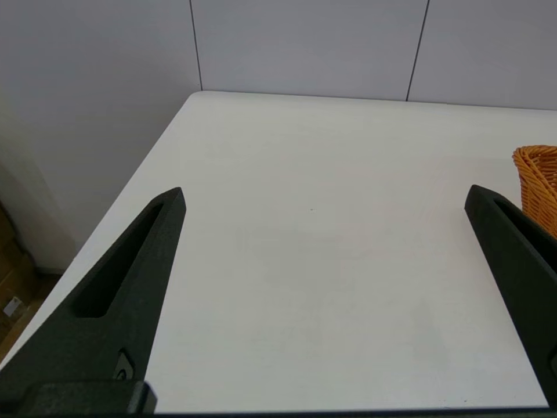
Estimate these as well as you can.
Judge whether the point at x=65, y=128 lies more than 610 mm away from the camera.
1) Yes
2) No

1

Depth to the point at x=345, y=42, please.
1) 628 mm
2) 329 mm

1

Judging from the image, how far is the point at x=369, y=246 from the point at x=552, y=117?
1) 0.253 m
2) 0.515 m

2

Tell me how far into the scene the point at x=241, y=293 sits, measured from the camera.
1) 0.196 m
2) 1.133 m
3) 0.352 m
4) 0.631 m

3

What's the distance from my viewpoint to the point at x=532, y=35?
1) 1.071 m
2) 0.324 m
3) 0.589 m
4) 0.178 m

3

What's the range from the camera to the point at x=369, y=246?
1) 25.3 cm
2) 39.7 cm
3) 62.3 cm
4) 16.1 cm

2

